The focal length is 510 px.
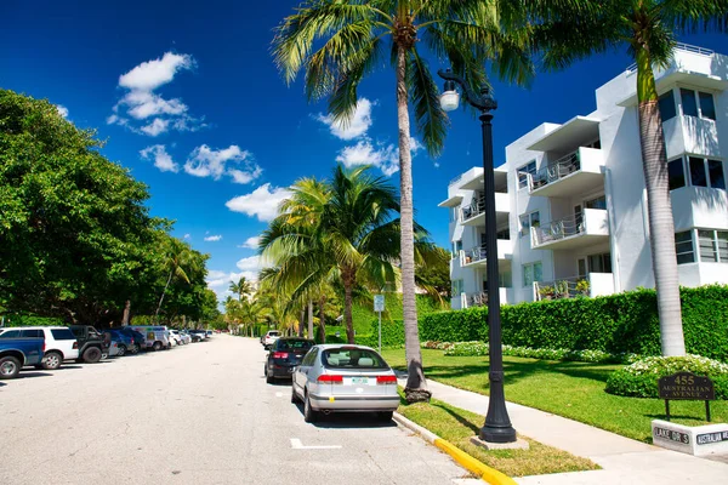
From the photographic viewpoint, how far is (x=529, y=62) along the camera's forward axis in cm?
1359

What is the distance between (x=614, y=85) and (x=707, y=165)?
18.3 feet

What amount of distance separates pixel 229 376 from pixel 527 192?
18984 mm

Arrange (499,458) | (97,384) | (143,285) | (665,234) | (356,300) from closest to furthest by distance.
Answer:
(499,458) < (665,234) < (97,384) < (356,300) < (143,285)

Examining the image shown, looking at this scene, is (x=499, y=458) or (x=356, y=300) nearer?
(x=499, y=458)

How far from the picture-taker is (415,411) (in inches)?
404

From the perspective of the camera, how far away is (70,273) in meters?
26.2

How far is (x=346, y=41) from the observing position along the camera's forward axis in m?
12.7

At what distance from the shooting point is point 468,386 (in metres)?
14.1

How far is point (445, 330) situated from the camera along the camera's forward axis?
32125 mm

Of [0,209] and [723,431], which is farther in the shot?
[0,209]

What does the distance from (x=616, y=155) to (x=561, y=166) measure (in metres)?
3.20

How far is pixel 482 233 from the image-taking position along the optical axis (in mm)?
35406

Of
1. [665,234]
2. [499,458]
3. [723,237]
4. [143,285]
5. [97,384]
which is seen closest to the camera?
[499,458]

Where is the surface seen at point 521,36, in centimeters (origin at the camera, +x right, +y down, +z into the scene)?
(384, -502, 1255)

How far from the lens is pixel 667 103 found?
19.8 metres

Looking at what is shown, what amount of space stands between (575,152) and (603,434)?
58.8 feet

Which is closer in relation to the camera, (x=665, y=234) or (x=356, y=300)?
(x=665, y=234)

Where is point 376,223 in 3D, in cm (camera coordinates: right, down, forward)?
(46, -67, 1841)

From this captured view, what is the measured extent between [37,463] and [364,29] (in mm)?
11008

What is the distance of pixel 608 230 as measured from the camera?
22391 mm

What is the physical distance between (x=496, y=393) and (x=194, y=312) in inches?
2671

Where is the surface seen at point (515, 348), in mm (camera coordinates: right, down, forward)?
(7008, 4925, 23844)
